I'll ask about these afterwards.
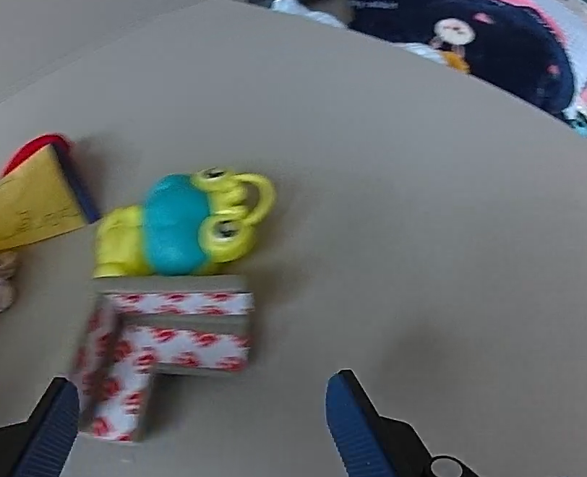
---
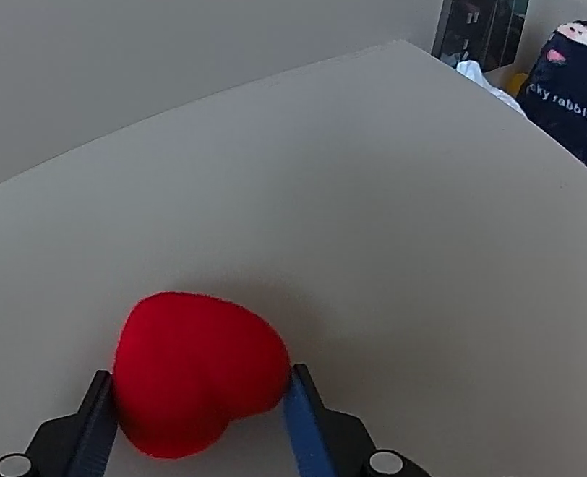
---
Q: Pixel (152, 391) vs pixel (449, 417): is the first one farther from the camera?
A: No.
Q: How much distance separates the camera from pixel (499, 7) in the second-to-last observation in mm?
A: Close to 442 millimetres.
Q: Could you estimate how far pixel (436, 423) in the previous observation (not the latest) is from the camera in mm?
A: Close to 144 millimetres.
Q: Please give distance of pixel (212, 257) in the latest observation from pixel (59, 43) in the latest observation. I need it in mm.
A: approx 108 millimetres
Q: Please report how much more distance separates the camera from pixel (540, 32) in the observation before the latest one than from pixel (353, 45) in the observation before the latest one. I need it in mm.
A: 86 millimetres.
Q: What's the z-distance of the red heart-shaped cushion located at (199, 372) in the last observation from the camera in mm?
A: I'd estimate 104 millimetres.
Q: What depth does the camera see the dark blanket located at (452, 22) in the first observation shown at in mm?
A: Around 446 millimetres.
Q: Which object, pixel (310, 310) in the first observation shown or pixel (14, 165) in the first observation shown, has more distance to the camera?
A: Pixel (14, 165) in the first observation shown lies farther out.
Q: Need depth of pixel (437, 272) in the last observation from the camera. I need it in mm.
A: Roughly 166 millimetres from the viewpoint.
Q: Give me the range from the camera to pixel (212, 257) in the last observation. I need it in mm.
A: Around 157 millimetres.
